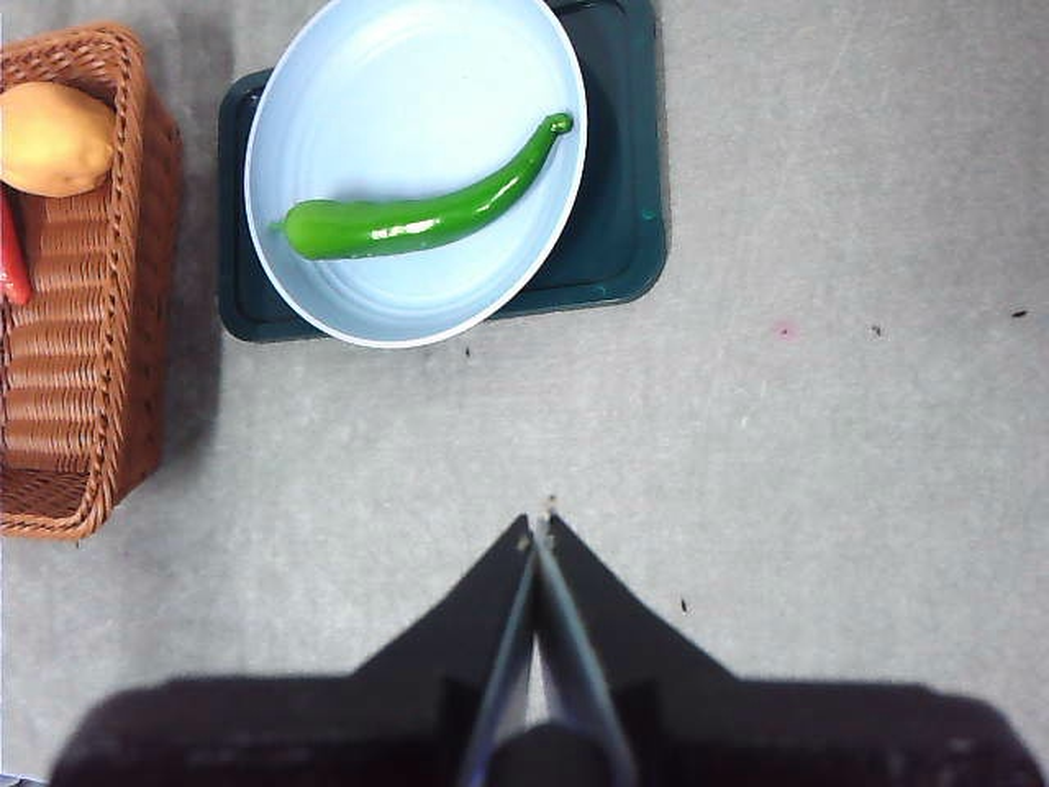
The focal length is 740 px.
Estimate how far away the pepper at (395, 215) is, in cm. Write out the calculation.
True span ≈ 13.8 cm
Endpoints: (295, 250), (542, 164)
Apparent span = √((542 - 295)² + (250 - 164)²) = 262 px
Distance = focal length · true span / apparent span = 740 · 13.8 / 262 = 39.0 cm
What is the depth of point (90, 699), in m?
0.470
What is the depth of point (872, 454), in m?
0.318
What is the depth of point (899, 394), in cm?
31.5
